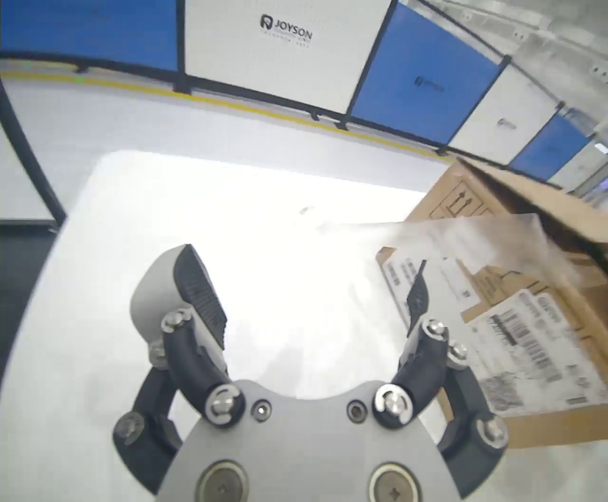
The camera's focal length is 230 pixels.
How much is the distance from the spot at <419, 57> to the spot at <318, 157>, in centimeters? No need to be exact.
about 133 cm
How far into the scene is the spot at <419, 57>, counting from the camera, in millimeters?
about 1885 mm
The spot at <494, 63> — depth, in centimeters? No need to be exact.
about 201 cm
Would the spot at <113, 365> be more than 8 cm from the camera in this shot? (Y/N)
Y
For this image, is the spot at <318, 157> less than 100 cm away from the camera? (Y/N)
N
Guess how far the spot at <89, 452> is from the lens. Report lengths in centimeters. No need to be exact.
about 13 cm
